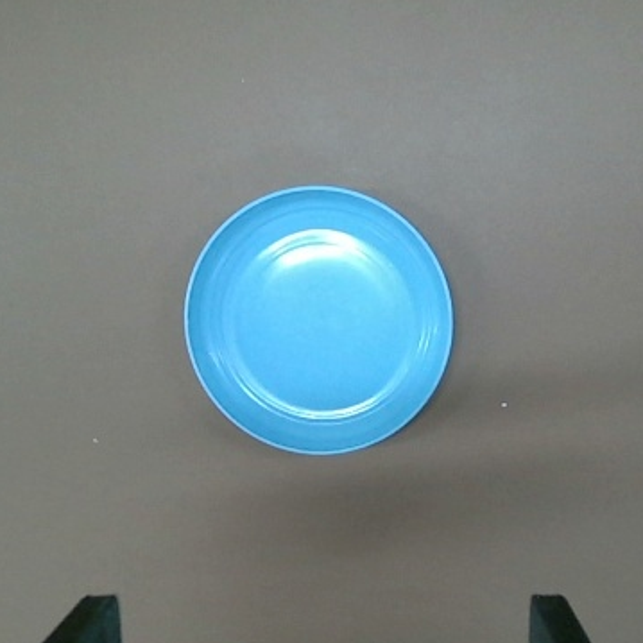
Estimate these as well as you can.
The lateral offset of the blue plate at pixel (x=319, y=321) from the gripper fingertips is 3 cm to the left.
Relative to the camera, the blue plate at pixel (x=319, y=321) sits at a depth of 53 cm.
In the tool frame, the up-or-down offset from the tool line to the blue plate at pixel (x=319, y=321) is 5 cm up.
